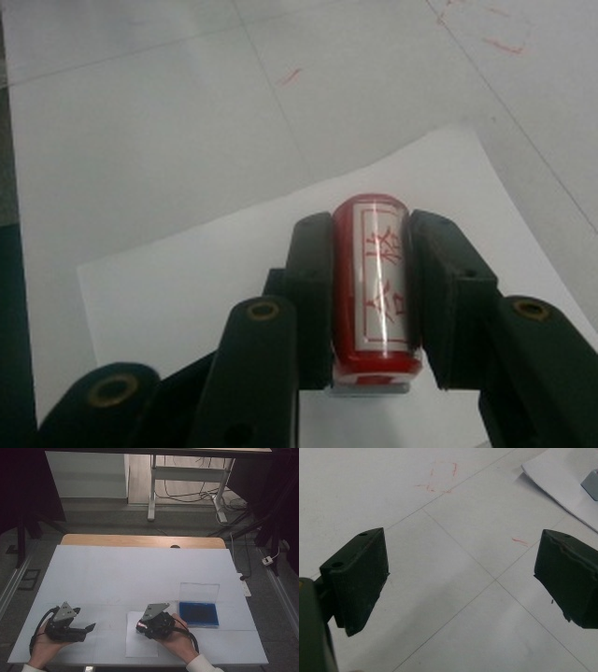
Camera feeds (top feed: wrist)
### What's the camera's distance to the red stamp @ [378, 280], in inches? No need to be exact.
The red stamp @ [378, 280] appears at a camera distance of 4 in.

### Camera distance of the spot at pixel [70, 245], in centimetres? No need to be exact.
The spot at pixel [70, 245] lies at roughly 15 cm from the camera.

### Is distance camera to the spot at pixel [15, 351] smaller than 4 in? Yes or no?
no

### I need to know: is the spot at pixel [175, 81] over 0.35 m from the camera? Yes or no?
no

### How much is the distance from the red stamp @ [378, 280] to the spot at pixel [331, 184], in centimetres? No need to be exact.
The direct distance between the red stamp @ [378, 280] and the spot at pixel [331, 184] works out to 7 cm.

